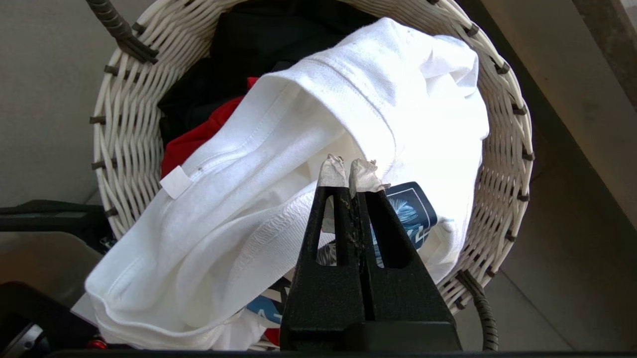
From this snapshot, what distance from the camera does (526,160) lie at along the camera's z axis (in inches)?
10.63

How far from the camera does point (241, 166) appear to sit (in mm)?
184

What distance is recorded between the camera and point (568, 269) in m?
0.712

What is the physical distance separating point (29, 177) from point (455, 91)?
726mm

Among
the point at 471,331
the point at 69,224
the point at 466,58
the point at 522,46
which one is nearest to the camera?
the point at 466,58

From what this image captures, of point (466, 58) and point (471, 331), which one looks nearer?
point (466, 58)

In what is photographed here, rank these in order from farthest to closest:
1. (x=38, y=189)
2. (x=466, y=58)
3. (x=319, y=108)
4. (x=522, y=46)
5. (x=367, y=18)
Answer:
1. (x=38, y=189)
2. (x=522, y=46)
3. (x=367, y=18)
4. (x=466, y=58)
5. (x=319, y=108)

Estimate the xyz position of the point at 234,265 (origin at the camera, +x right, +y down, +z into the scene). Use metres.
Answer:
(-0.046, 0.044, 0.171)

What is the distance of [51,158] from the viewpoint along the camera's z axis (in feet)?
1.879

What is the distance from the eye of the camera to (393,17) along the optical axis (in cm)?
26.8

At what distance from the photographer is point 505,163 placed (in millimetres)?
289

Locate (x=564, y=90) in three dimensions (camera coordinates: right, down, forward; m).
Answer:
(0.372, -0.139, 0.491)

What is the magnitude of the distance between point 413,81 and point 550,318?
0.840 m

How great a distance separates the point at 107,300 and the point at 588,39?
0.541 m

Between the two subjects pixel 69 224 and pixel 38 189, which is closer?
pixel 69 224

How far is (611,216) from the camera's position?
653mm

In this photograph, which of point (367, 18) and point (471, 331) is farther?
point (471, 331)

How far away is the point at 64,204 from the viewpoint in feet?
1.483

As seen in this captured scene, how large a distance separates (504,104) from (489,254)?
0.457 feet

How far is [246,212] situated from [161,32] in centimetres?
16.4

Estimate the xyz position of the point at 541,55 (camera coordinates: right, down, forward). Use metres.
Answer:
(0.325, -0.186, 0.473)

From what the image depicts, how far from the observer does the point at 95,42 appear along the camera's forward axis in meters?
0.516

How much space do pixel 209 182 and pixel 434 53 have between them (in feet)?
0.524
